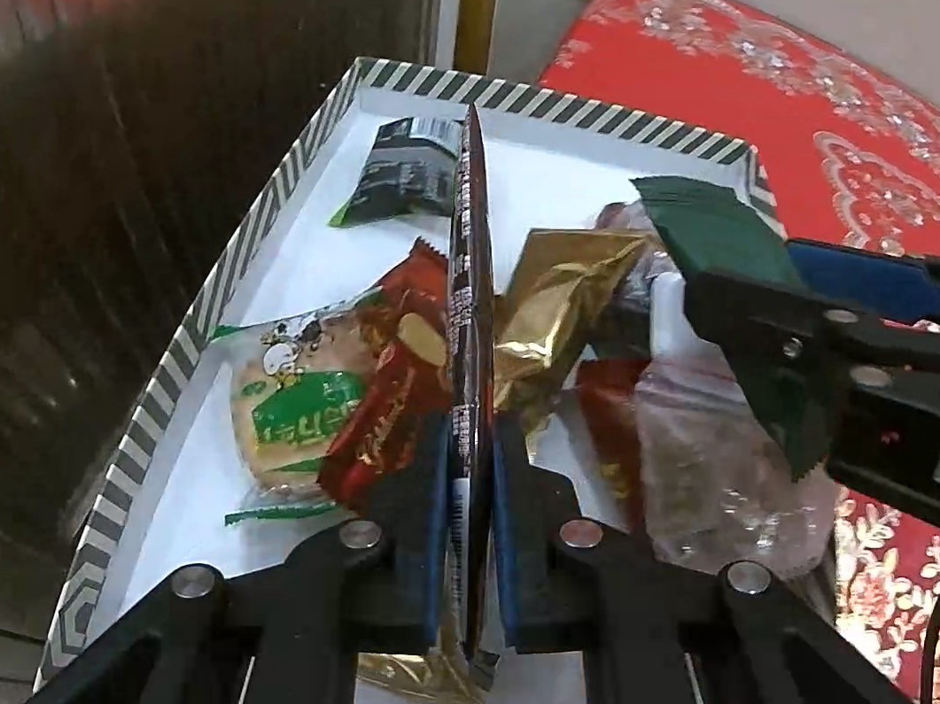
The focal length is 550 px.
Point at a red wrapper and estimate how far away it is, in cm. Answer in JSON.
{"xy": [397, 406], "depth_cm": 13.8}
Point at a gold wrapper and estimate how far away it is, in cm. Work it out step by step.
Location: (556, 308)
Edge pixels: (509, 283), (590, 334)
Size in pixels = √((590 - 509)² + (334 - 283)²) = 96 px
True size ≈ 3.2 cm
Distance = focal length × true size / size in pixels = 550 × 3.2 / 96 = 18.3 cm
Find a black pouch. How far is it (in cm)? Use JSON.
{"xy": [406, 175], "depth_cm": 22.8}
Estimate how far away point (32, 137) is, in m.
0.212
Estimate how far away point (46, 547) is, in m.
0.283
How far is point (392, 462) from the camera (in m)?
0.129
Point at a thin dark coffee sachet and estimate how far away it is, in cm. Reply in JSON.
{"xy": [470, 273], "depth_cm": 13.0}
